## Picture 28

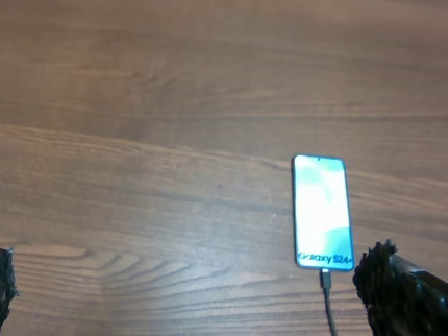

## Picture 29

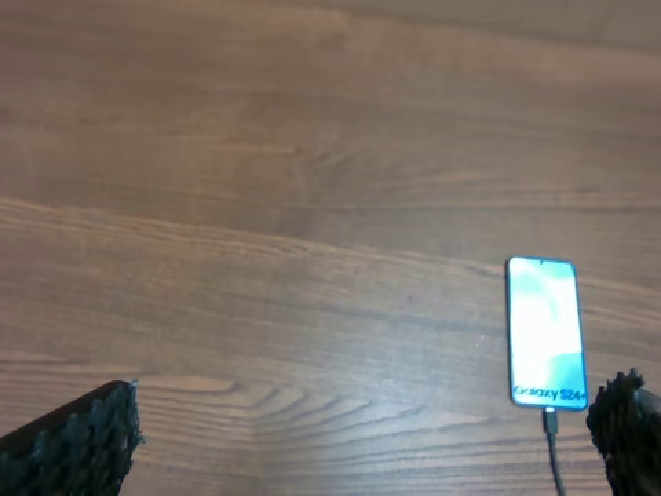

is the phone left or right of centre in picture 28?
Right.
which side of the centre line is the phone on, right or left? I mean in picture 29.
Right.
